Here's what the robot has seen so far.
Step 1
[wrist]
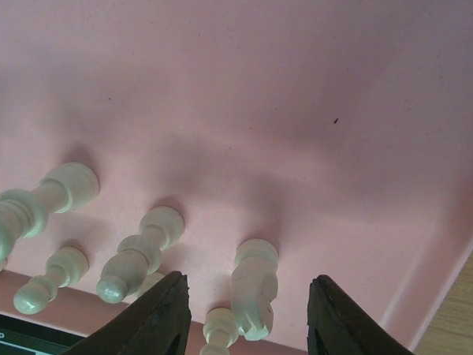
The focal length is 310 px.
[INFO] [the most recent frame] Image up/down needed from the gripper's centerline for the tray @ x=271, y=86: Up.
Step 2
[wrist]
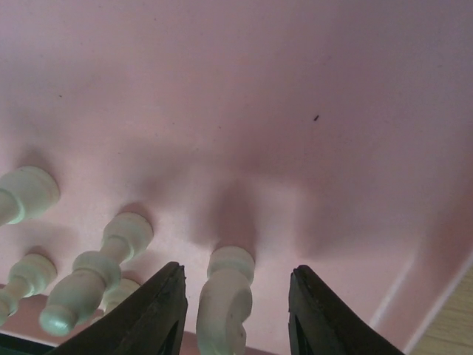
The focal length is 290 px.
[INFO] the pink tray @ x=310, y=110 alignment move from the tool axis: Right 2.0 centimetres and up 5.3 centimetres.
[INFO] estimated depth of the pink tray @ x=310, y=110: 8.4 centimetres.
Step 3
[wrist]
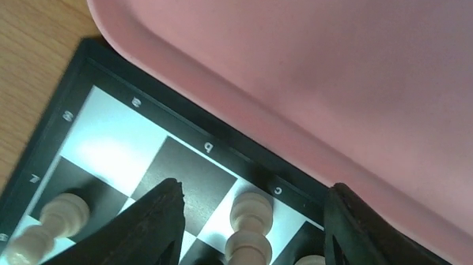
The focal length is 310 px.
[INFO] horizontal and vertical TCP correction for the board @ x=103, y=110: Left 5.8 centimetres and up 1.4 centimetres.
